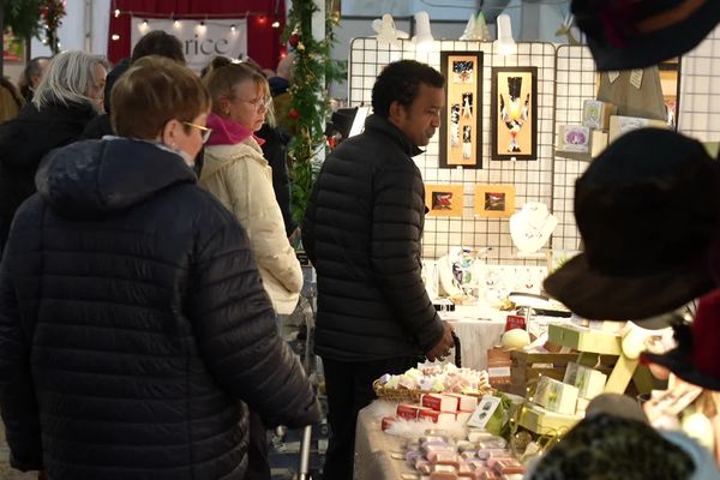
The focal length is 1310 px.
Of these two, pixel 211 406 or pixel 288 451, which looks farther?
pixel 288 451

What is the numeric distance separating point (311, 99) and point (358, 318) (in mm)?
2764

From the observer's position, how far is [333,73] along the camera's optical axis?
690 cm

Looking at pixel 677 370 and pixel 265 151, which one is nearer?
pixel 677 370

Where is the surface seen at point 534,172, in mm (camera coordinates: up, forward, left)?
(313, 6043, -807)

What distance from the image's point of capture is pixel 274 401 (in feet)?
9.06

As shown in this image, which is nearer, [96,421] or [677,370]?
[677,370]

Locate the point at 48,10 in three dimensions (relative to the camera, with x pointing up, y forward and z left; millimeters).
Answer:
(2196, 12492, 2976)

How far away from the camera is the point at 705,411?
2625 mm

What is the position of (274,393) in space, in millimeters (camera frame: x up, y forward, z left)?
(-322, 2752, 181)

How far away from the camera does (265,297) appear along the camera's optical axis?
2742mm

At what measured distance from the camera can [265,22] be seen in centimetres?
1777

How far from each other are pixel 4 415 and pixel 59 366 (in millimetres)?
372

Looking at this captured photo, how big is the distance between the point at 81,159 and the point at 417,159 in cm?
348

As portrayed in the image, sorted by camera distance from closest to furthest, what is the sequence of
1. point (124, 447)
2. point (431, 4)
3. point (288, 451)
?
1. point (124, 447)
2. point (288, 451)
3. point (431, 4)

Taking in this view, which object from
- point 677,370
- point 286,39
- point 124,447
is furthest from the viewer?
point 286,39

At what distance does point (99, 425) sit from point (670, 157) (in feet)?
6.09

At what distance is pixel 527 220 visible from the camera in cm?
570

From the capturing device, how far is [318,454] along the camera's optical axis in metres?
5.50

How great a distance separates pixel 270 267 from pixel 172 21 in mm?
14070

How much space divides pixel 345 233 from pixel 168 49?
946 millimetres

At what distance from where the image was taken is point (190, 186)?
2.69 metres

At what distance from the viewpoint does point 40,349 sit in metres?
2.77
